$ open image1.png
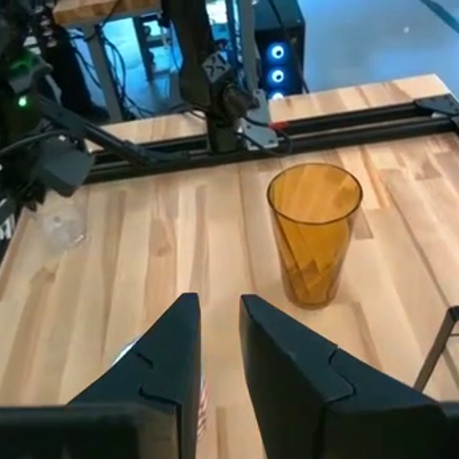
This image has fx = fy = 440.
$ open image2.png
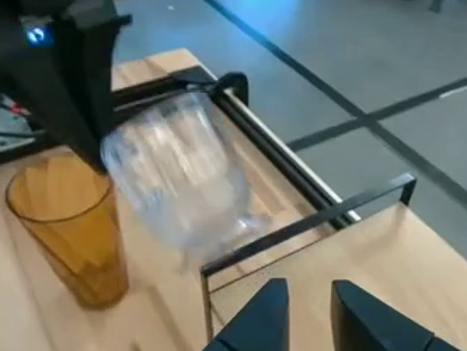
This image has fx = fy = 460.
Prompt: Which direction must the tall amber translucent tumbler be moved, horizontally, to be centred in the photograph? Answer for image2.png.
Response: Right

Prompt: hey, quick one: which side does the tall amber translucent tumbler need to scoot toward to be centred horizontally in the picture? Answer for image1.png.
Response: Left

